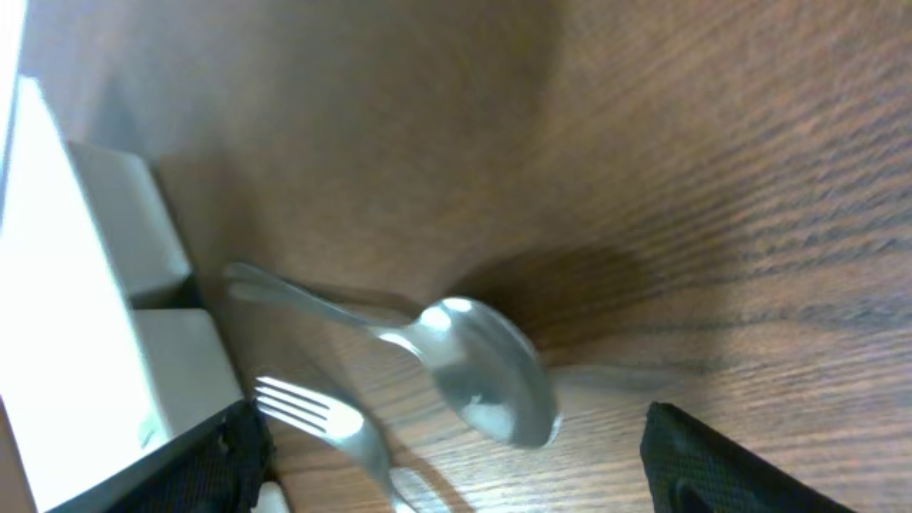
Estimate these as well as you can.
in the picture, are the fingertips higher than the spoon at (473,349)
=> No.
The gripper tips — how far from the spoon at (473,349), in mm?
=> Distance is 42 millimeters.
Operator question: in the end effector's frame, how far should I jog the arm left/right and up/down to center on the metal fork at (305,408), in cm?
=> You'd move 6.6 centimeters left and 7.8 centimeters down.
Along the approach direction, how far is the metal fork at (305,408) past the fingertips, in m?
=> About 0.088 meters, forward only.
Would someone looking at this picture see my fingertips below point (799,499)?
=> No.
